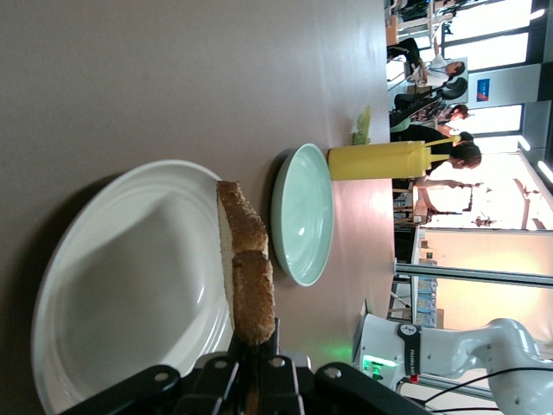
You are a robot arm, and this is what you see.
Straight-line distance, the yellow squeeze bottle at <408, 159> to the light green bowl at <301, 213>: 0.21 metres.
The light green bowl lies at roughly 0.52 metres from the camera.
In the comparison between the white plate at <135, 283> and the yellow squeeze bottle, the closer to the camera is the white plate.
